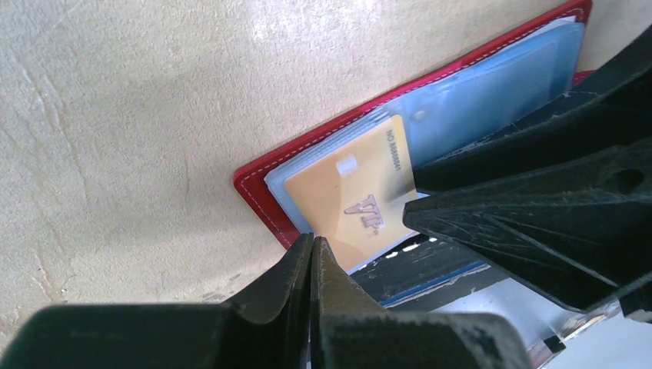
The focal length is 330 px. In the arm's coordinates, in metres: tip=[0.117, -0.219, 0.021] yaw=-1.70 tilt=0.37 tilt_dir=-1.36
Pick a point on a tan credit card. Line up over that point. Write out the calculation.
Tan credit card: pixel (351, 191)
Spot straight below the gripper: (306, 224)
Gap right in the image: about 0.022 m
Gap up in the image: about 0.015 m
Image right, in the arm's axes = (cos(yaw), sin(yaw)) = (cos(-1.70), sin(-1.70)) = (-0.129, -0.992)
Image up, in the arm's axes = (-sin(yaw), cos(yaw)) = (0.992, -0.129)
Move = gap right * image right + gap up * image up = 0.022 * (-0.129, -0.992) + 0.015 * (0.992, -0.129) = (0.012, -0.024) m
Goal = tip + move = (0.117, -0.219) + (0.012, -0.024) = (0.129, -0.243) m
Length of the move = sqrt(0.012^2 + (-0.024)^2) = 0.027 m
Lined up before moving (within 0.02 m)? 0.027 >= 0.02, so no
